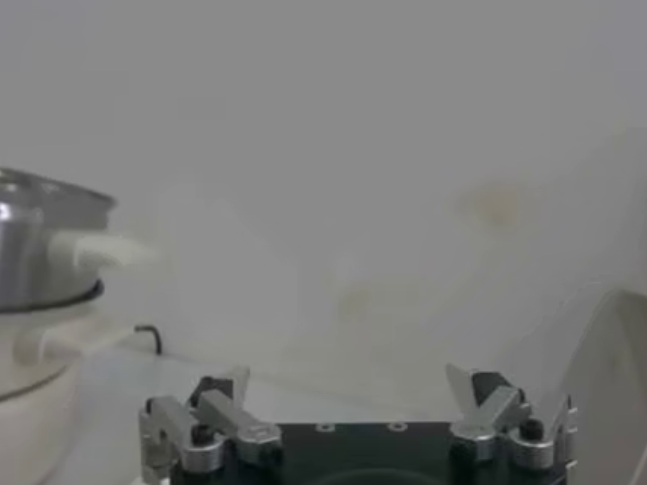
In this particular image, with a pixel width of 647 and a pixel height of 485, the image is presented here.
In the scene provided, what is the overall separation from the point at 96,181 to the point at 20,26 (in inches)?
9.56

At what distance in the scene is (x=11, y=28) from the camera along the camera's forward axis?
28.68 inches

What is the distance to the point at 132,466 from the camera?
0.406m

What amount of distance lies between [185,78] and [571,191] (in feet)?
1.951

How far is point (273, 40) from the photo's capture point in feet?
2.413

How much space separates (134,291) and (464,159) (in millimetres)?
528

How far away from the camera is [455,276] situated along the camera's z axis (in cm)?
74.3

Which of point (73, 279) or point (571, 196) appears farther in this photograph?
point (571, 196)

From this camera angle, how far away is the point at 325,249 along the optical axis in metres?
0.743

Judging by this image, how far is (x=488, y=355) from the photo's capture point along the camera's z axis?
0.744 metres

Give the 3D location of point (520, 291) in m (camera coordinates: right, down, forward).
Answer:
(0.296, 0.074, 0.744)

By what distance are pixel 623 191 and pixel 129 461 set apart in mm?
746

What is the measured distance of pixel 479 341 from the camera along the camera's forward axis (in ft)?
2.443

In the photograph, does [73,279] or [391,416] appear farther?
[391,416]

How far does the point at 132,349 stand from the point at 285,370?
222mm

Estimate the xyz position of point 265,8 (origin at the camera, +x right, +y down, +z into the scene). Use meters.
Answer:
(-0.083, -0.337, 0.733)

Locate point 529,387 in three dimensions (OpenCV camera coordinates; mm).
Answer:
(313, 220, 745)

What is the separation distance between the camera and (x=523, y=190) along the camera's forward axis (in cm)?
74.3

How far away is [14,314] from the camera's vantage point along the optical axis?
0.287 meters

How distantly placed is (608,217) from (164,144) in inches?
26.38
